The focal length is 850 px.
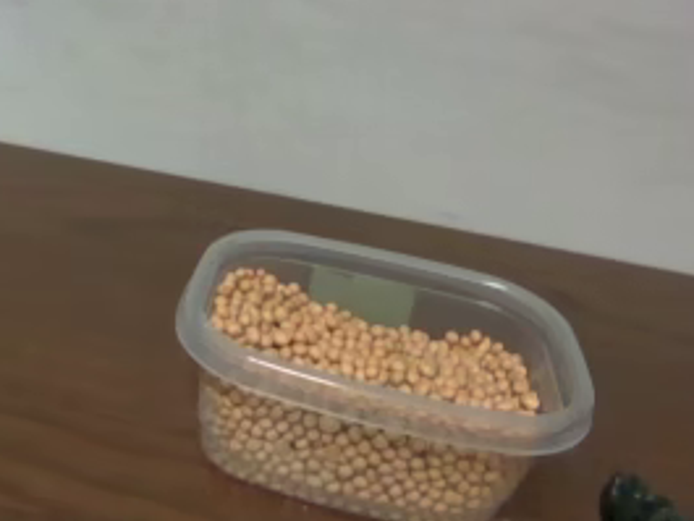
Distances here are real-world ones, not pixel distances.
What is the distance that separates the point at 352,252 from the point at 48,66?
1.014 feet

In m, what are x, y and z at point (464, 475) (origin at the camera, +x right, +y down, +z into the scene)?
(0.042, 0.081, 0.336)

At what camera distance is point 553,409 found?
0.352 meters

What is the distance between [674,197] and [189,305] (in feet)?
1.361

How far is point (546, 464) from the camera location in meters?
0.421

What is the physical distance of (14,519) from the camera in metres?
0.302

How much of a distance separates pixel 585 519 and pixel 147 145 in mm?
382

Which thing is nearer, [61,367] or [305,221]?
[61,367]

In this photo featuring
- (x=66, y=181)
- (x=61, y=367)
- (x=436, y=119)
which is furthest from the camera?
(x=436, y=119)

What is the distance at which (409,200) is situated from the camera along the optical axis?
24.99 inches

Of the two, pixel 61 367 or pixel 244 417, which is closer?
pixel 244 417

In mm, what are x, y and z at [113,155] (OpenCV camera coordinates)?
(-172, -78, 613)

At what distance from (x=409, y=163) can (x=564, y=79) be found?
0.109 meters

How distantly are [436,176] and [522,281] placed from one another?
0.095 m

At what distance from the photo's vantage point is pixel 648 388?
50.6 centimetres

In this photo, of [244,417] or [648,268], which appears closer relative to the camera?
[244,417]

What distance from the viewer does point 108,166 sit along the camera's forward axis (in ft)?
2.005

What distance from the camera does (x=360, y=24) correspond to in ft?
1.901

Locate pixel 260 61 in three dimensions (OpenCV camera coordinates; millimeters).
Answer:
(-61, -136, 587)

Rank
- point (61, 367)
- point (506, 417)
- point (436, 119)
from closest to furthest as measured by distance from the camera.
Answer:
point (506, 417)
point (61, 367)
point (436, 119)

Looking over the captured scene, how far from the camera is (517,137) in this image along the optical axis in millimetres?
616

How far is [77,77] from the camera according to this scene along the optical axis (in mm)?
587

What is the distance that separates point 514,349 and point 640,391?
13.6 centimetres
